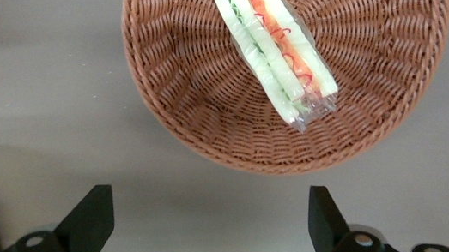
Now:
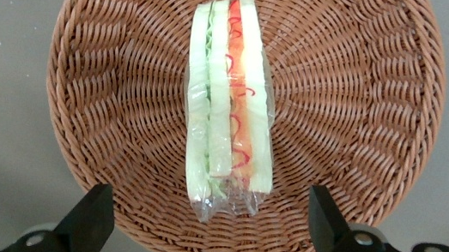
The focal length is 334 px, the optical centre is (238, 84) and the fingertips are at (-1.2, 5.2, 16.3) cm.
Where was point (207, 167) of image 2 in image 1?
[287, 97]
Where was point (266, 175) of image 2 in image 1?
[329, 80]
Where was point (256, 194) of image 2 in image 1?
[329, 96]
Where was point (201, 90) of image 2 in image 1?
[252, 49]
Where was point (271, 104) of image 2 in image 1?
[306, 31]
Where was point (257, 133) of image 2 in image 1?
[308, 56]
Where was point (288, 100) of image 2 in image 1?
[317, 18]
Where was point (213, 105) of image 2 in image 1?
[267, 55]
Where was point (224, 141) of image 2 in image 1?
[288, 74]
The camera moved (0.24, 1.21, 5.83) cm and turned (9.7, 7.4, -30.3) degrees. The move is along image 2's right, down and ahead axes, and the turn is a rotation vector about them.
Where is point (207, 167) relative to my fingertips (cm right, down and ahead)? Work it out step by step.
Match in image 1: (287, 97)
Lens distortion: small
Without the rotation = (287, 97) rotated by (-9.7, -7.4, 30.3) degrees = (218, 164)
Shift in x = 218 − 207 = 11 px
Pixels from centre = 218 − 238 = -20 px
Depth = (focal length × move right − pixels from centre × move ahead) ÷ shift = (334 × 0.24 − (-20) × 5.83) ÷ 11 = (80.16 − (-116.6)) ÷ 11 = 196.76 ÷ 11 = 17.9 cm
Right of the camera = (x − centre x) × depth ÷ focal length = (207 − 238) × 17.9 ÷ 334 = -1.7 cm
Down from the camera = (y − centre y) × depth ÷ focal length = (167 − 84) × 17.9 ÷ 334 = 4.4 cm
Offset = (right, down, depth) − fingertips = (-1.7, 4.4, 17.9) − (-1.2, 5.2, 16.3) = (-0.5, -0.8, 1.6) cm
Between the fingers? no
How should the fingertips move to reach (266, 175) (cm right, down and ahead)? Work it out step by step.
Match in image 1: (329, 80)
Lens distortion: small
Without the rotation = (329, 80) rotated by (-9.7, -7.4, 30.3) degrees = (262, 169)
Shift in y = 169 − 175 = -6 px, too small to triangulate
Depth ≈ 18.3 cm
Right of the camera = (x − centre x) × depth ÷ focal length = (266 − 238) × 18.3 ÷ 334 = 1.5 cm
Down from the camera = (y − centre y) × depth ÷ focal length = (175 − 84) × 18.3 ÷ 334 = 5.0 cm
Offset = (right, down, depth) − fingertips = (1.5, 5.0, 18.3) − (-1.2, 5.2, 16.3) = (2.7, -0.2, 2.0) cm
Between the fingers? no
